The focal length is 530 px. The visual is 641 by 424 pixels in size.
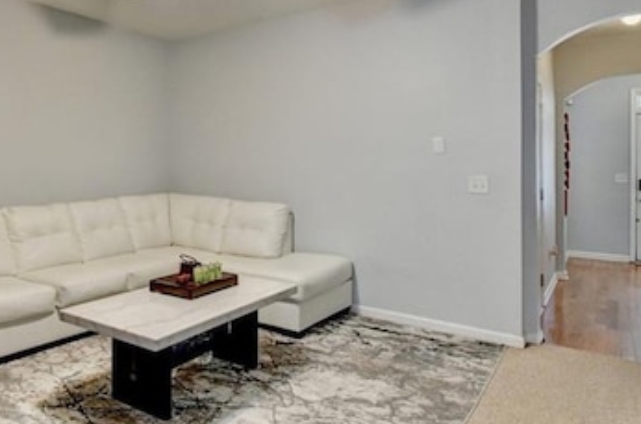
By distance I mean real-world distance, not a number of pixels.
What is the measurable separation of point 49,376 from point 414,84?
3.23m

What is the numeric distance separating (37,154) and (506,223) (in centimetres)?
363

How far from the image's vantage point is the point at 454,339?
4012 millimetres

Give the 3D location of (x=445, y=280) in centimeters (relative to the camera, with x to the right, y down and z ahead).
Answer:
(87, 49, 418)

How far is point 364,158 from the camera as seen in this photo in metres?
4.41

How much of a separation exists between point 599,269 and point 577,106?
7.32 feet

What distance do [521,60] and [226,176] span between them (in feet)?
8.73

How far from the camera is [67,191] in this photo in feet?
14.3

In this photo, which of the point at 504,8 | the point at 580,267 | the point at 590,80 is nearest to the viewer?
the point at 504,8

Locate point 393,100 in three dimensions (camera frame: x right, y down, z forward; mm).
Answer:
(534, -869, 4249)

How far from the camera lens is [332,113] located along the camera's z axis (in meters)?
4.51

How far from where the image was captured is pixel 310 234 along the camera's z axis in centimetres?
469

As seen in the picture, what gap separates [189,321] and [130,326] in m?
0.28

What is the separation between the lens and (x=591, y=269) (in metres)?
7.33

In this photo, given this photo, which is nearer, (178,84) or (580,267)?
(178,84)

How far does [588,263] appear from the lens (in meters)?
7.72

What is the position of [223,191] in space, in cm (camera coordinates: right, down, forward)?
(-97, -20, 514)

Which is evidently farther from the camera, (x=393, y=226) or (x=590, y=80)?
(x=590, y=80)

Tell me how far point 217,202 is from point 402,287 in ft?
5.81

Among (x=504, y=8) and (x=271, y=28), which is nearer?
(x=504, y=8)

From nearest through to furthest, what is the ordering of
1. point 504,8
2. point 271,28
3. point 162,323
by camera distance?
point 162,323
point 504,8
point 271,28

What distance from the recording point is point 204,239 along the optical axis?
482cm

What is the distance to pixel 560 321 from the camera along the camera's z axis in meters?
4.83
